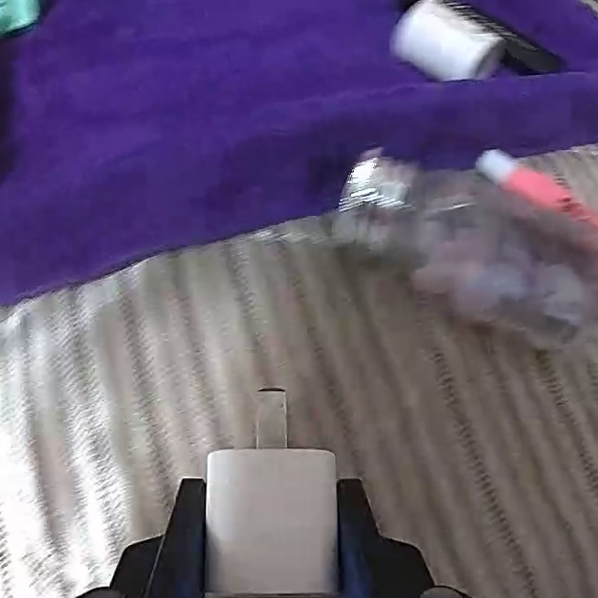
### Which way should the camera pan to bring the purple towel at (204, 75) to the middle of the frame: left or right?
left

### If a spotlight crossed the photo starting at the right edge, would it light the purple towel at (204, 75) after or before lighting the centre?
after

